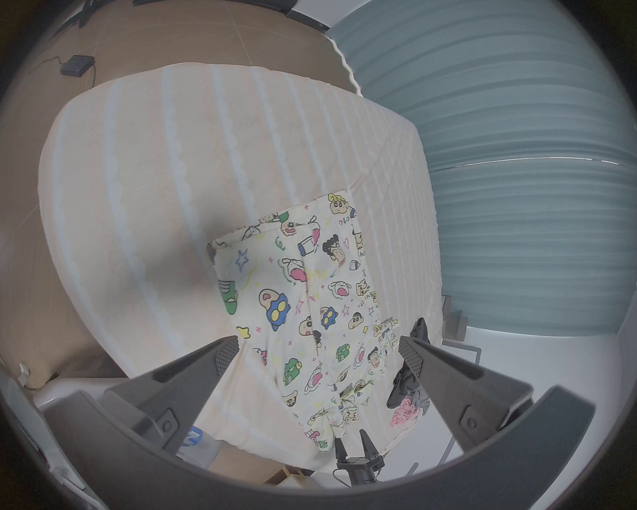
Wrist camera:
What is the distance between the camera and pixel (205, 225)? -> 18.2cm
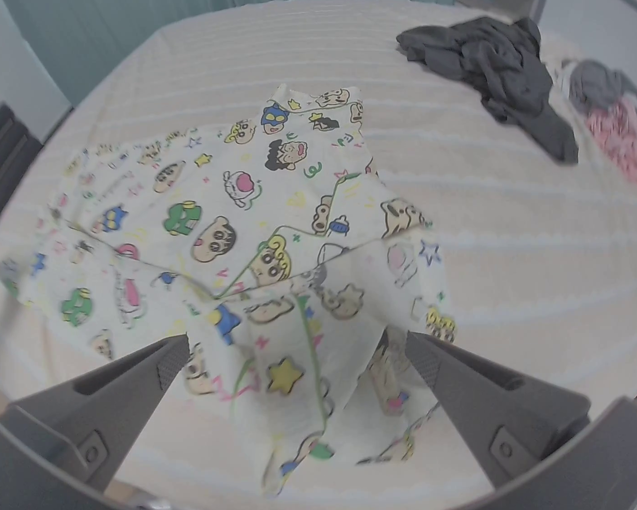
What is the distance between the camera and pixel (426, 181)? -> 25.8cm
